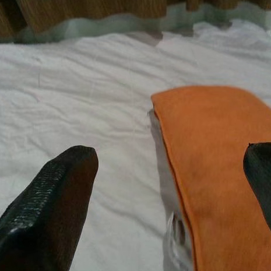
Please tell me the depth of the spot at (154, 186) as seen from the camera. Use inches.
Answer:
Roughly 15.9in from the viewpoint.
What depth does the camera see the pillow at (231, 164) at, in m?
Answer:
The pillow at (231, 164) sits about 0.257m away.
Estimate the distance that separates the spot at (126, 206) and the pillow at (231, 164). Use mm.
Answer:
Around 193mm.
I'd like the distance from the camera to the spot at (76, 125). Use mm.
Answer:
Around 557mm.
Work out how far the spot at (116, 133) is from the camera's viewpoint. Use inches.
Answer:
Somewhere near 20.5in.
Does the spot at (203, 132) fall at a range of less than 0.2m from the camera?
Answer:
no
